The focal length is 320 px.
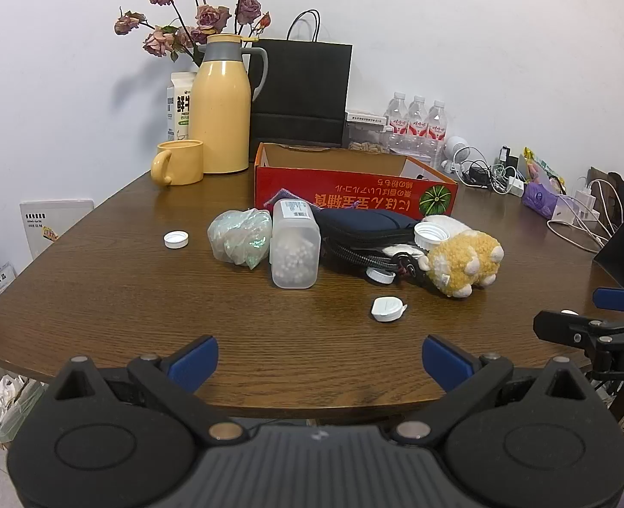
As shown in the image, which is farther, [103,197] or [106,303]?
[103,197]

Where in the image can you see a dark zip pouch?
(366, 227)

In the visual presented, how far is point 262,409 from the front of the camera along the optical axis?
0.18 meters

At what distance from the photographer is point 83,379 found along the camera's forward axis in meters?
0.07

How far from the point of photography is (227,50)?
560 mm

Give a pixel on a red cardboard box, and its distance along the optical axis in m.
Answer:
(353, 191), 0.467 m

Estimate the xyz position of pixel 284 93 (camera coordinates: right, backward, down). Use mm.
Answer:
(-71, -726, -398)

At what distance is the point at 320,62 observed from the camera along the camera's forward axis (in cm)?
68.8

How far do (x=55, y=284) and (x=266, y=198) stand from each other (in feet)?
1.01

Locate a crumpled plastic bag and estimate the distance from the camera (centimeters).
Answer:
(237, 238), 30.1 centimeters

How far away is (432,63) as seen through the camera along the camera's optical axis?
0.78 m

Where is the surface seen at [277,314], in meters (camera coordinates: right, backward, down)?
(-0.029, -0.270, 0.052)

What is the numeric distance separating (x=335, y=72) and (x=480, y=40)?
51.8 centimetres

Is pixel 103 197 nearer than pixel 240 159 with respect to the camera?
No

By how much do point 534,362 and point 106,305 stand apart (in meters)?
0.39

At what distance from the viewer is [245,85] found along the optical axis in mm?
612

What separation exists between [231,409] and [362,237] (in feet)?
0.62

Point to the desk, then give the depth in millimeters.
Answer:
[108,281], 283 millimeters

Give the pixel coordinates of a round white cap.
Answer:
(176, 240)

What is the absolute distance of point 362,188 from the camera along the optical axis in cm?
46.6

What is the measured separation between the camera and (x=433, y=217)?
0.38 metres

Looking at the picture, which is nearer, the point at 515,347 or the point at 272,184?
the point at 515,347

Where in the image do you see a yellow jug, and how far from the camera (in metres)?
[222,109], 0.596 metres
